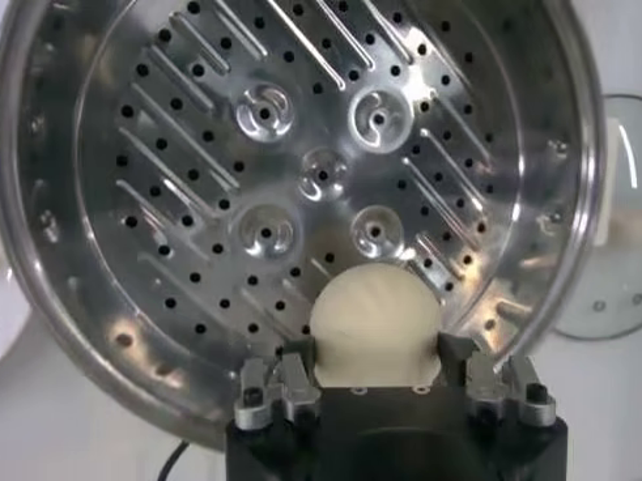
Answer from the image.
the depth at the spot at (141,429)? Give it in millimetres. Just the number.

439

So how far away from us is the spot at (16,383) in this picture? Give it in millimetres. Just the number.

416

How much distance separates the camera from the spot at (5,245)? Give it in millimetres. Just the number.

192

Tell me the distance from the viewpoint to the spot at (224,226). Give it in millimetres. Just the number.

274

